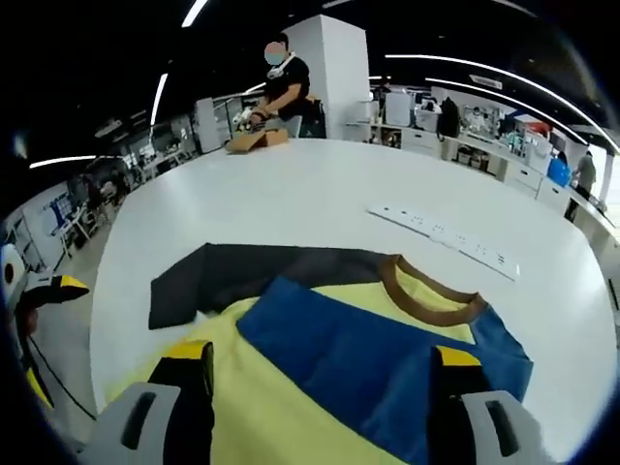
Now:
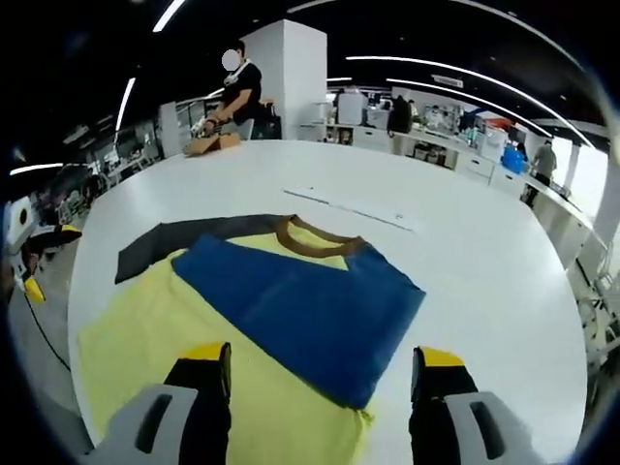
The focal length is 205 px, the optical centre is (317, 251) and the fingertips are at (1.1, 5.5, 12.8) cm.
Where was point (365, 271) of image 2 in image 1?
[489, 343]
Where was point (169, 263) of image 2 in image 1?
[232, 323]
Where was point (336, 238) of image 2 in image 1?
[455, 296]
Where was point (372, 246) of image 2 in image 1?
[491, 307]
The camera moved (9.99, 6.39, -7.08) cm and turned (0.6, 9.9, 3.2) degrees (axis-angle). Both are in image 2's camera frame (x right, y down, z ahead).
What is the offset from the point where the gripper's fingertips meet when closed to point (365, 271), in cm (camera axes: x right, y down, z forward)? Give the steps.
In image 1: (489, 343)
Lens distortion: too large to triangulate
Depth ≈ 23.9 cm
Right of the camera = (x − centre x) × depth / focal length = (365 − 317) × 23.9 / 205 = 5.6 cm
Down from the camera = (y − centre y) × depth / focal length = (271 − 251) × 23.9 / 205 = 2.3 cm
From the fingertips = (right, down, depth) − fingertips = (5.6, 2.3, 23.9) − (1.1, 5.5, 12.8) = (4.5, -3.2, 11.1) cm
If I closed now, would that point be between the fingertips? no
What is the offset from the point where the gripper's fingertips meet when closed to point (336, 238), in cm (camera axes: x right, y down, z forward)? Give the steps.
In image 1: (455, 296)
Lens distortion: too large to triangulate
Depth ≈ 29.4 cm
Right of the camera = (x − centre x) × depth / focal length = (336 − 317) × 29.4 / 205 = 2.7 cm
Down from the camera = (y − centre y) × depth / focal length = (238 − 251) × 29.4 / 205 = -1.9 cm
From the fingertips = (right, down, depth) − fingertips = (2.7, -1.9, 29.4) − (1.1, 5.5, 12.8) = (1.6, -7.4, 16.6) cm
If I closed now, would that point be between the fingertips? no
